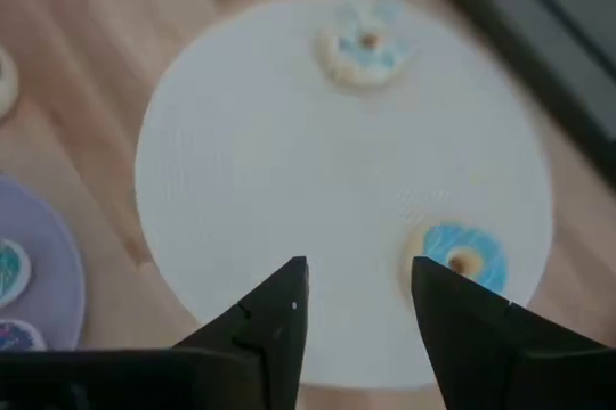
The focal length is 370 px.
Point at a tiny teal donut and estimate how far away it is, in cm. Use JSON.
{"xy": [454, 240], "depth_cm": 29.1}
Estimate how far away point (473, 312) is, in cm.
7.2
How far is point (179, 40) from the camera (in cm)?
33.2
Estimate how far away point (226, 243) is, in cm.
28.9
